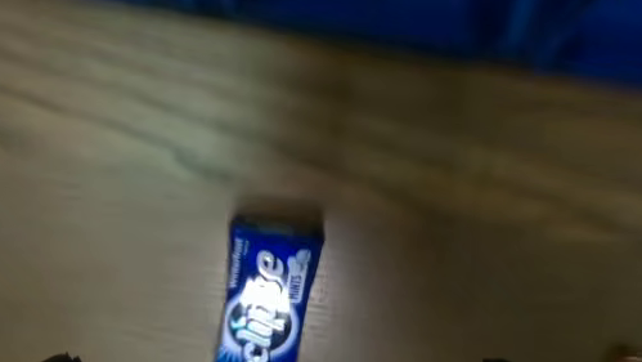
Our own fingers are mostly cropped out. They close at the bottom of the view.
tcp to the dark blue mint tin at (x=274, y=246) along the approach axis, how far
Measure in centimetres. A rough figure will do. 7cm or so.
